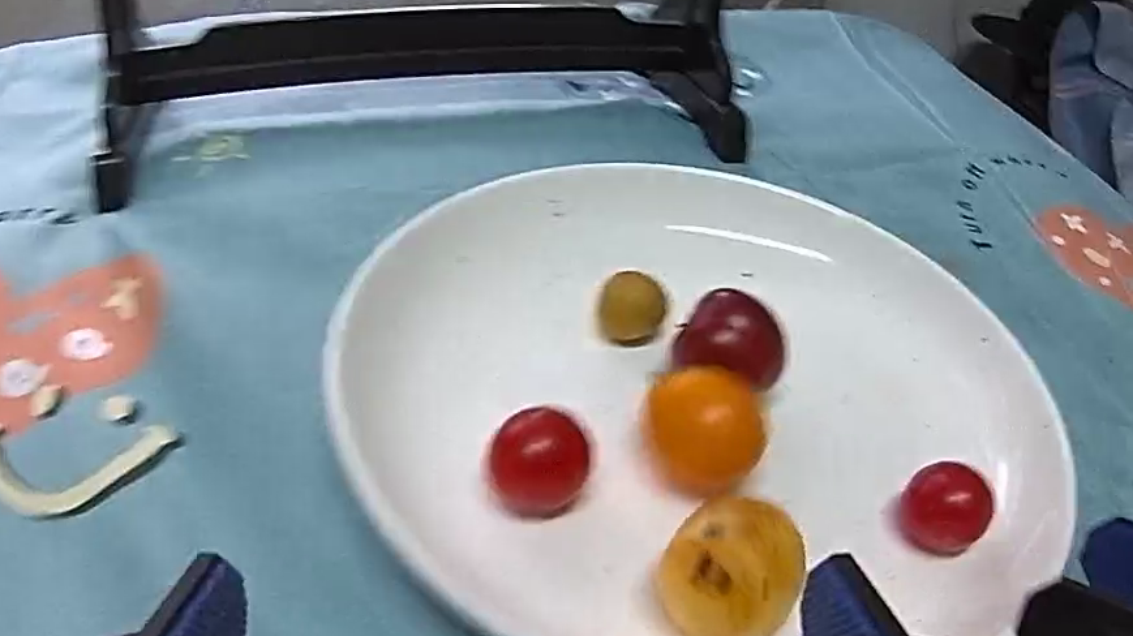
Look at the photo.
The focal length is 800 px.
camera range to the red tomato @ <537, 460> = 220 mm
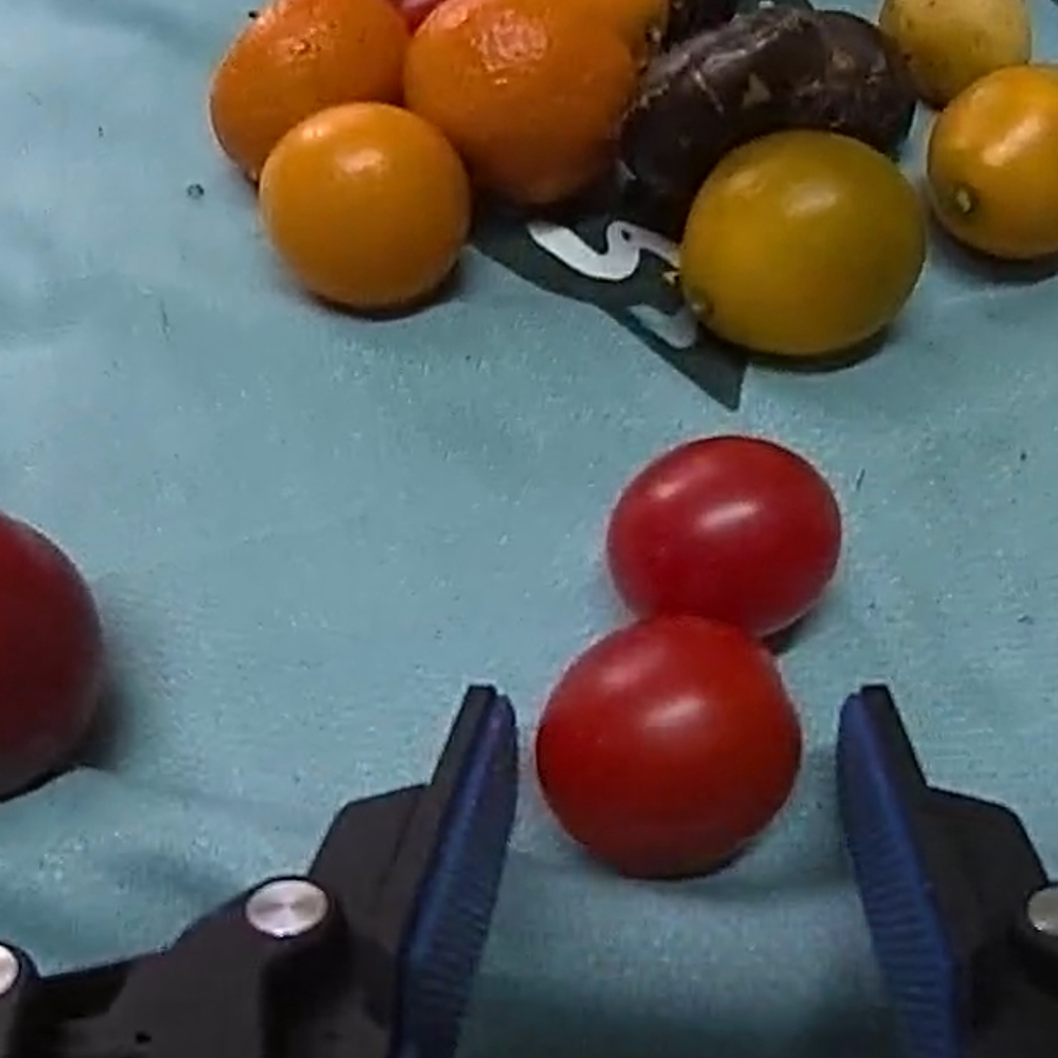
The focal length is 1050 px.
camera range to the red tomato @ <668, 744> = 111 mm
